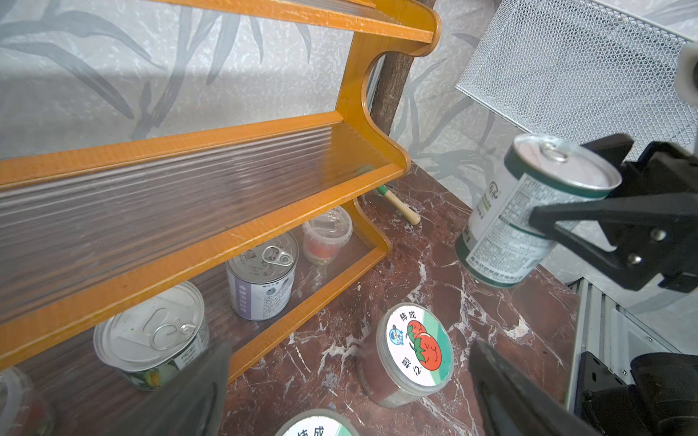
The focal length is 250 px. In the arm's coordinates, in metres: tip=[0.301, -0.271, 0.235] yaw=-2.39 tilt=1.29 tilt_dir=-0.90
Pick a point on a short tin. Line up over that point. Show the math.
Short tin: pixel (151, 336)
Going straight down, the gripper lands at: (295, 421)
Gap right in the image ≈ -0.125 m
Gap up in the image ≈ 0.048 m
Image right, in the arm's axes = (cos(yaw), sin(yaw)) = (cos(-2.39), sin(-2.39)) = (-0.731, -0.683)
Image up, in the arm's axes = (-sin(yaw), cos(yaw)) = (0.683, -0.731)
Move = gap right × image right + gap up × image up = -0.125 × (-0.731, -0.683) + 0.048 × (0.683, -0.731) = (0.124, 0.050) m
New position = tip + move = (0.301, -0.271) + (0.124, 0.050) = (0.425, -0.221) m
Length of the move = √(0.124² + 0.050²) = 0.134 m
Lined up before moving (within 0.02 m)? 0.134 ≥ 0.02, so no
